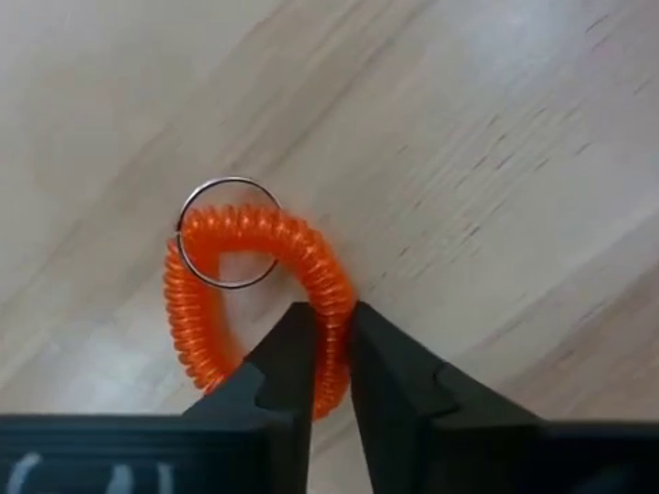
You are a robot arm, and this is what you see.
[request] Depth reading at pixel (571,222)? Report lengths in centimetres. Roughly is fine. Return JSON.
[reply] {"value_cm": 8}
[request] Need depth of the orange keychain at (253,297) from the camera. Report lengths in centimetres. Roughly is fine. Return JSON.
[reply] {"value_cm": 9}
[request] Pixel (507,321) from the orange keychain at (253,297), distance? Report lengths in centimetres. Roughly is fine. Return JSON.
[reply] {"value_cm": 5}
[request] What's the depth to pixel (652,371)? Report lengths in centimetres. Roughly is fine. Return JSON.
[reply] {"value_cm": 10}
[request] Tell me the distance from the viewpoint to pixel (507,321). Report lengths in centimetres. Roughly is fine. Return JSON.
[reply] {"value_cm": 9}
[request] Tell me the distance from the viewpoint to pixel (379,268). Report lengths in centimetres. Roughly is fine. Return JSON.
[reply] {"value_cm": 9}
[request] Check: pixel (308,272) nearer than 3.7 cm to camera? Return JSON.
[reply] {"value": false}
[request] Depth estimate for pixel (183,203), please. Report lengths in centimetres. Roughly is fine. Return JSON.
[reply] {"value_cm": 8}
